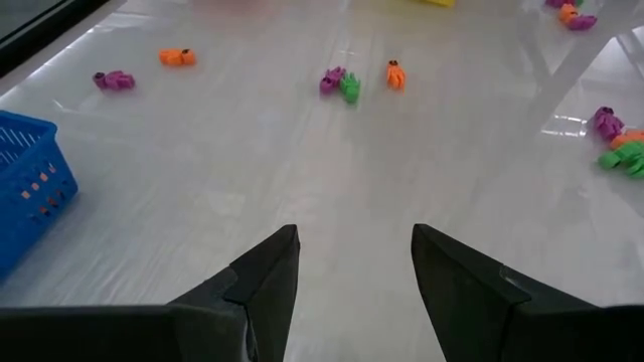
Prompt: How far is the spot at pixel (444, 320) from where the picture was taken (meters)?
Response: 0.082 meters

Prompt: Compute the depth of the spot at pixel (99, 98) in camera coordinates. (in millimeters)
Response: 288 millimeters

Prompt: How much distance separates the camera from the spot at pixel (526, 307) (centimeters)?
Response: 5.6 centimeters

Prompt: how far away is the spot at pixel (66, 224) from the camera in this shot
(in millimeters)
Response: 214 millimeters

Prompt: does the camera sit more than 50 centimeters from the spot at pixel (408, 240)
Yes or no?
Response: no

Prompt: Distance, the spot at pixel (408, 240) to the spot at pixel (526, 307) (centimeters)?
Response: 16.9 centimeters

